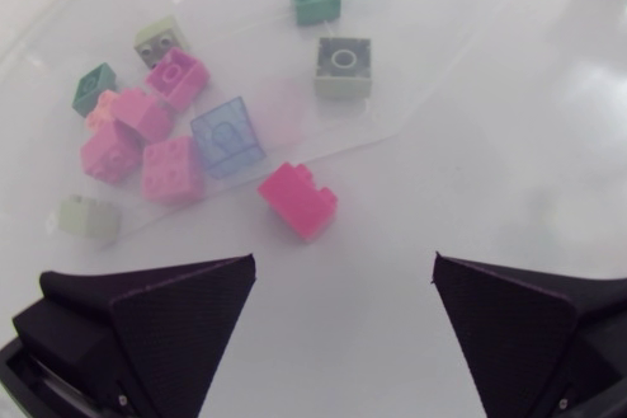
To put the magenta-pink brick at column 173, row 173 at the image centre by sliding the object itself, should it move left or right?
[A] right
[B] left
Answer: A
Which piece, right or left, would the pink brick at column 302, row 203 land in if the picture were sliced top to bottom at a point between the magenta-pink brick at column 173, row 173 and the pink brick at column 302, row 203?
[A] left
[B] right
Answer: B
